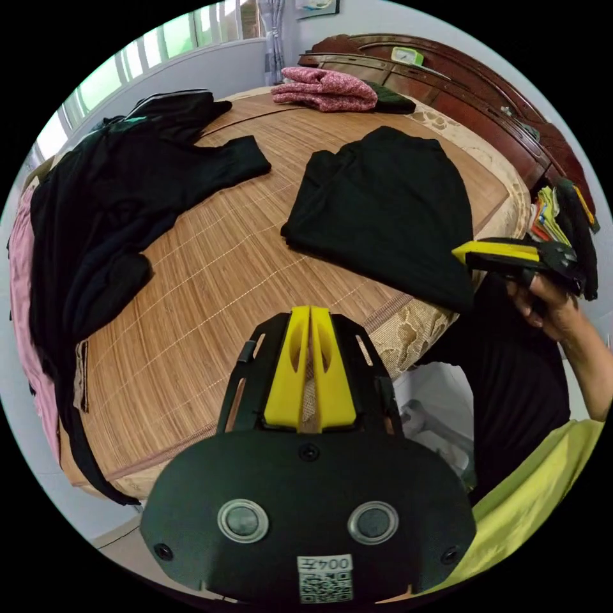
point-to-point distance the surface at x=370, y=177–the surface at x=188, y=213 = 31.3 cm
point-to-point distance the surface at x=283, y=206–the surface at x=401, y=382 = 78.5 cm
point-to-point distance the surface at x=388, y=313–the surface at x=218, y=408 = 21.2 cm
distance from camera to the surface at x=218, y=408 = 16.2 cm
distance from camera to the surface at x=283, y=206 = 24.0 cm
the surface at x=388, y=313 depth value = 18.9 cm
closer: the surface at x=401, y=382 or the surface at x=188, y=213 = the surface at x=188, y=213
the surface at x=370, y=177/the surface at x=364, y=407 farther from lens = the surface at x=370, y=177
